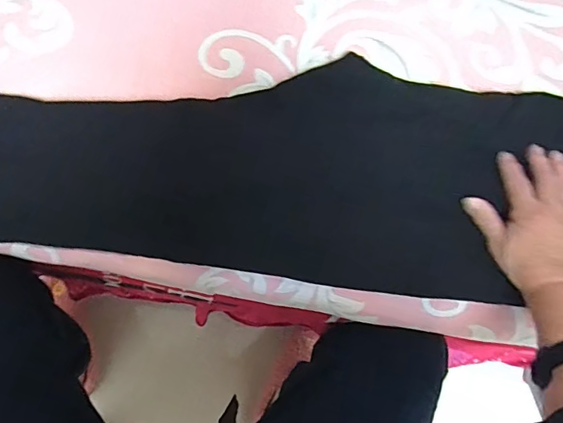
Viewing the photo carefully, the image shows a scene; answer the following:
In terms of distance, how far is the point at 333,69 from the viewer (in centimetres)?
52.1

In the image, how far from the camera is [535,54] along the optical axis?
57.6 cm

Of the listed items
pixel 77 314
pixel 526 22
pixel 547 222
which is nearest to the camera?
pixel 547 222

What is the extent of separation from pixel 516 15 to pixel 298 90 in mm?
287

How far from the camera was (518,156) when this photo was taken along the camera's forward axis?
0.540m

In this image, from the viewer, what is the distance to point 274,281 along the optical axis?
49.0 centimetres

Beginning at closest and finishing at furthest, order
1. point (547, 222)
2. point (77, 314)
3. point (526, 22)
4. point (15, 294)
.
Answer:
point (547, 222) < point (15, 294) < point (526, 22) < point (77, 314)

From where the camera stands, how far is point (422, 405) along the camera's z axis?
0.527m

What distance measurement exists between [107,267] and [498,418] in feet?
1.560

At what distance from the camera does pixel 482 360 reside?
0.677 m

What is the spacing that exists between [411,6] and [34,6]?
0.456 meters

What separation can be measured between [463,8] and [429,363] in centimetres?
42.1

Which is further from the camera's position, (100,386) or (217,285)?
(100,386)

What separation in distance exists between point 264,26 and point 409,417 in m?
0.474

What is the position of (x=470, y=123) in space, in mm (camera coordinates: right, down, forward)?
(204, -97, 532)

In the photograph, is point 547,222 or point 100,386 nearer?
point 547,222

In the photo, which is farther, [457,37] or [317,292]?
[457,37]

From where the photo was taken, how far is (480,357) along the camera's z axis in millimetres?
666

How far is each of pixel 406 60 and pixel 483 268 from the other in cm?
25.0

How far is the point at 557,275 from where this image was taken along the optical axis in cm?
45.7

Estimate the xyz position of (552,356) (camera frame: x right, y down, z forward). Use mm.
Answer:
(229, 125, 422)

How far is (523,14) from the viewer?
58.8 cm

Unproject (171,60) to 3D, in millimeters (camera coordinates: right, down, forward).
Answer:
(-129, -174, 518)
